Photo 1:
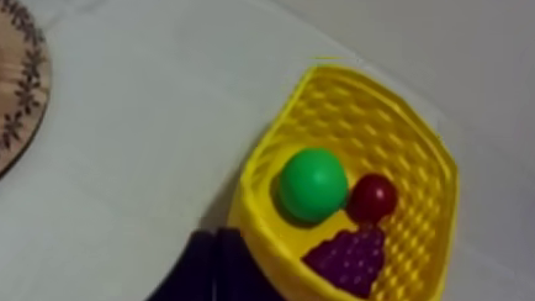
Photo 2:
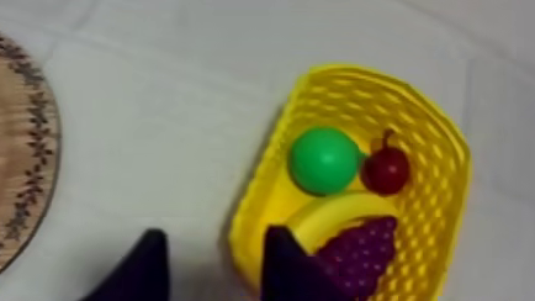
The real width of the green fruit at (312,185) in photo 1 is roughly 2.5 in.
